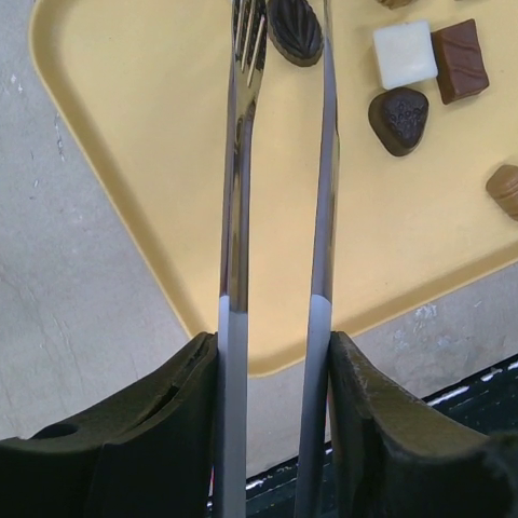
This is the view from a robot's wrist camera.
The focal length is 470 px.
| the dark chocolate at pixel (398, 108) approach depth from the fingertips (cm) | 13 |
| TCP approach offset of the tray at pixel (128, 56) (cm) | 15 |
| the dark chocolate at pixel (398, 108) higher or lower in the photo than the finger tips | higher |
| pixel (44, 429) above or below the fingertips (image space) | below |
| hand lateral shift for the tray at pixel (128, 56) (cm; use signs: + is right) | -8 |
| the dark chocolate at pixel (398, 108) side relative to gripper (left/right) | right |
